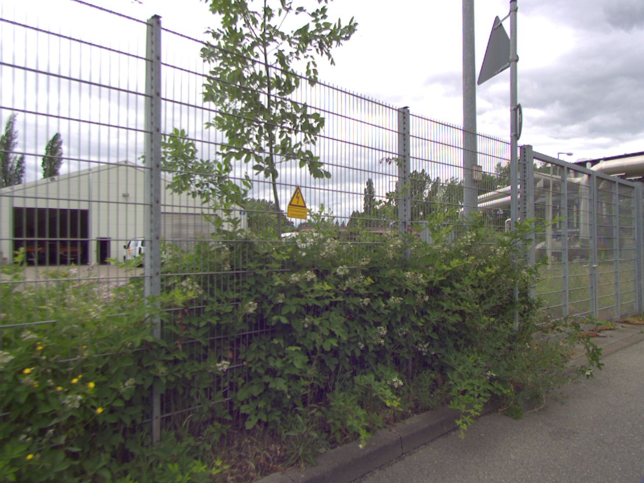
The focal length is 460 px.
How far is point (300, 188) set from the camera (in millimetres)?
3349

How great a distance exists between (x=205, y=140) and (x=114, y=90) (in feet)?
2.03

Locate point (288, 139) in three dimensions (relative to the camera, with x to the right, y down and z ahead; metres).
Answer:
(-0.26, -0.74, 3.50)

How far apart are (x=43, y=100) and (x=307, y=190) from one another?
1.85 metres

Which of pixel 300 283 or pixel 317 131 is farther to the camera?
pixel 317 131

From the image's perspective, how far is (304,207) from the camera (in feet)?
11.3

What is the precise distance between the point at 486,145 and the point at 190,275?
395 cm

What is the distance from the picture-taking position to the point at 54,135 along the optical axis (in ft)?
7.16

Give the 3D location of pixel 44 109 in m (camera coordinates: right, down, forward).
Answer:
(-1.32, -0.61, 2.12)

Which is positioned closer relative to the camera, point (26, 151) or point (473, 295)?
point (26, 151)

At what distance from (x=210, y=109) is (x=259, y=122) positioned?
0.63 meters

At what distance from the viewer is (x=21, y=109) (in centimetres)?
214

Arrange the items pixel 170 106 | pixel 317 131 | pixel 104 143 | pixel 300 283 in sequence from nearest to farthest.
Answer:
pixel 104 143, pixel 170 106, pixel 300 283, pixel 317 131

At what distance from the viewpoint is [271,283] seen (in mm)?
3092

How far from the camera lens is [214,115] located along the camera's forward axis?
113 inches

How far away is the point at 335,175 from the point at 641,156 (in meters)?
24.6

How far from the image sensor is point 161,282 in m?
2.98

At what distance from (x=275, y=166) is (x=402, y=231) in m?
1.43

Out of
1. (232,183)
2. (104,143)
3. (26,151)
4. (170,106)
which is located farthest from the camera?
(232,183)

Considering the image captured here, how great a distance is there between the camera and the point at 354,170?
394 centimetres

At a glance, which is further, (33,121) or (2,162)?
(33,121)

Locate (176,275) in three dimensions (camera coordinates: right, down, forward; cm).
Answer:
(-91, 21, 284)

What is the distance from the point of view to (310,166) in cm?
356
